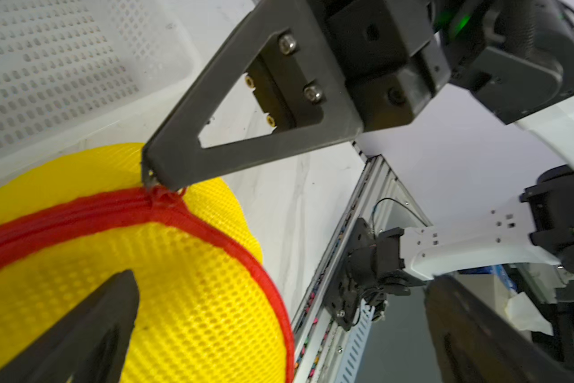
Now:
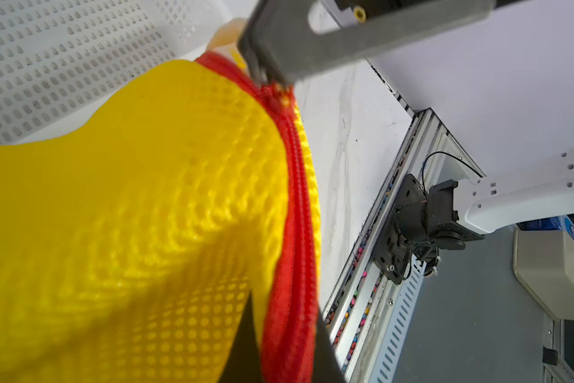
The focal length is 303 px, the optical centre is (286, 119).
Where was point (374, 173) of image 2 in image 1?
[328, 216]
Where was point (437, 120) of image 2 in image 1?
[386, 166]
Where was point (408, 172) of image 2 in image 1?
[360, 216]
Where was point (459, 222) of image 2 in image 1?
[405, 270]
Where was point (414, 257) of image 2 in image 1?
[363, 302]
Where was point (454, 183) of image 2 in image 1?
[401, 231]
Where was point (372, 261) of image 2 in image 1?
[323, 307]
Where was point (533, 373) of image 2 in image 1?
out of view
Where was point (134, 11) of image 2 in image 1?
[99, 43]
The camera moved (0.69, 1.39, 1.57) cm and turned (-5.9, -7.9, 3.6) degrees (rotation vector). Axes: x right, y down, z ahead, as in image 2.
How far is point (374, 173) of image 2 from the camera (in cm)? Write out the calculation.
Same point in image 1: (328, 216)
Lens distortion: small, but non-square pixels can throw off triangulation
Depth by eye ≈ 59.0 cm
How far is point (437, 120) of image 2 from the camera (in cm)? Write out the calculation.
Same point in image 1: (386, 166)
Lens distortion: small
With the camera's turn undone = (386, 166) rotated by (5.9, 7.9, -3.6) degrees = (436, 128)
Shift in y = 128 - 120 = 8 px, too small to triangulate
Depth by eye ≈ 75.2 cm
